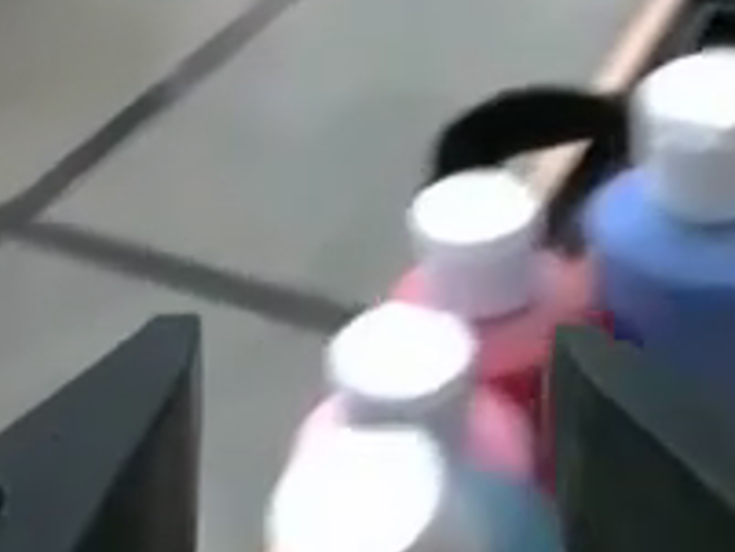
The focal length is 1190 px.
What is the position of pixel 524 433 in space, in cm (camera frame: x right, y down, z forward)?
(3.3, 3.3, 26.0)

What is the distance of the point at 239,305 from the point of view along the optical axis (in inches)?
72.97

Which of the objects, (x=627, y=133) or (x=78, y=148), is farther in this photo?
(x=78, y=148)

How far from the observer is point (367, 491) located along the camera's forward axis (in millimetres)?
178

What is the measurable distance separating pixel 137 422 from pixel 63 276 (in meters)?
1.934

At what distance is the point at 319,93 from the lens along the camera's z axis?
237.2cm

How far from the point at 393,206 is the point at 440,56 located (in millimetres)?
549

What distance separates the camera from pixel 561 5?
101.46 inches

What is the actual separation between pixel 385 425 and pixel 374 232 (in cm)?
175.5

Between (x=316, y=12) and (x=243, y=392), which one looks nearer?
(x=243, y=392)

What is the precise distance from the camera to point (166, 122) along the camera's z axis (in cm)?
233.2

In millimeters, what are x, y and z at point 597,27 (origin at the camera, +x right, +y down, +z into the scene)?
(476, -522, 2487)

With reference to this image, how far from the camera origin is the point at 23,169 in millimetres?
2237

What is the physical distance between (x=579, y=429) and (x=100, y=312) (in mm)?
1830

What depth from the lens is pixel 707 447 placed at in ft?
0.268

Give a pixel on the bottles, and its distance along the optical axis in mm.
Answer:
[700,235], 241 mm

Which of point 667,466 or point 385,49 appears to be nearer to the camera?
point 667,466

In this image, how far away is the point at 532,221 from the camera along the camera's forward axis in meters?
0.265
